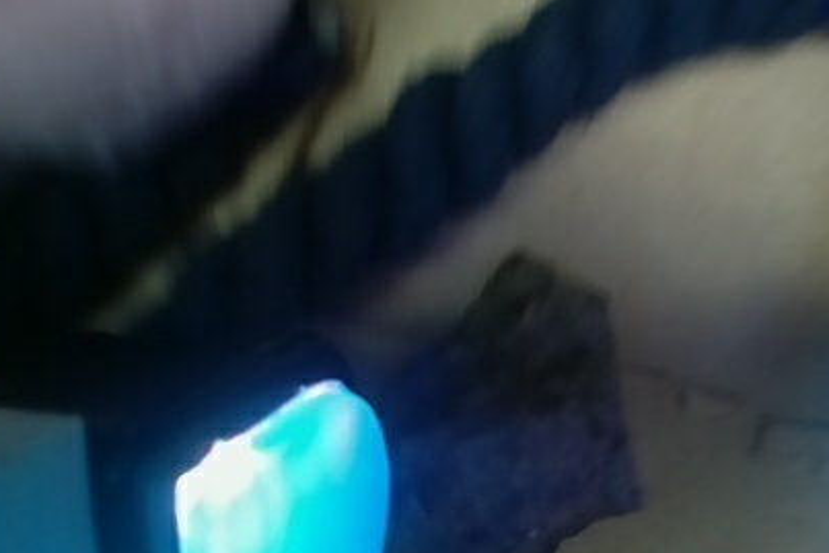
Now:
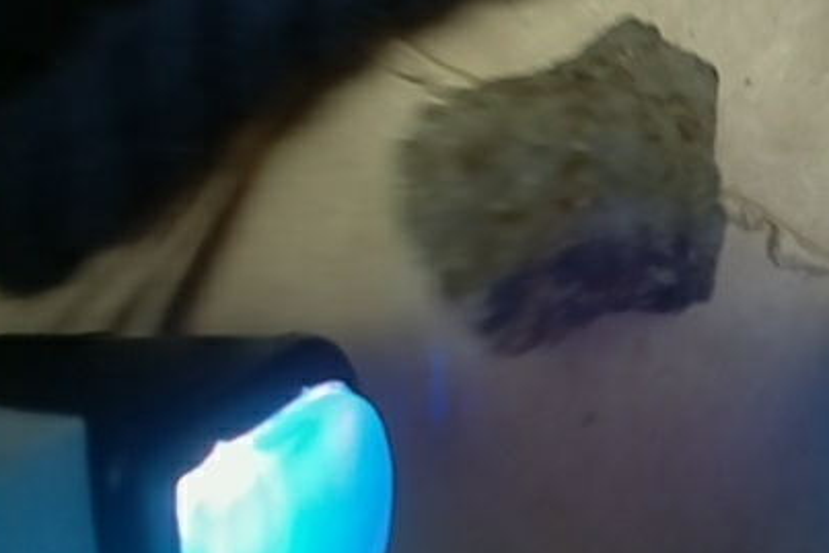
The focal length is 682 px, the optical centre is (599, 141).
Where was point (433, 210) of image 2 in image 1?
[415, 544]
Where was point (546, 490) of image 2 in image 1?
out of view
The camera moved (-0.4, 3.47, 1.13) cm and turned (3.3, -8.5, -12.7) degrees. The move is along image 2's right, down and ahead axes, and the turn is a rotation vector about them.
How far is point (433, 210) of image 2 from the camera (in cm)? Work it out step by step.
Match in image 1: (415, 544)
Lens distortion: too large to triangulate
Depth by eye ≈ 5.5 cm
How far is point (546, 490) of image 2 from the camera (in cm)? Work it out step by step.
Match in image 1: out of view, so can't triangulate
Depth by eye ≈ 8.4 cm
